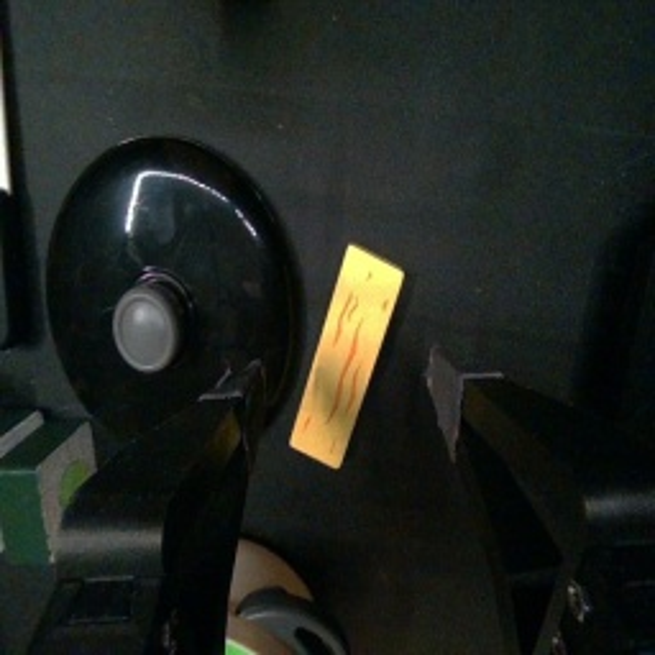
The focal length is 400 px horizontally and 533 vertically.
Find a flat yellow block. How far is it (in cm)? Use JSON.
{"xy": [351, 321], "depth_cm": 17.5}
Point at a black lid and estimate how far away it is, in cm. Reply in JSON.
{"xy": [159, 298], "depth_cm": 15.5}
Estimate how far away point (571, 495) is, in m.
0.073
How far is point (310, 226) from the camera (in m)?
0.179
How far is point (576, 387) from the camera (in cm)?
18.3
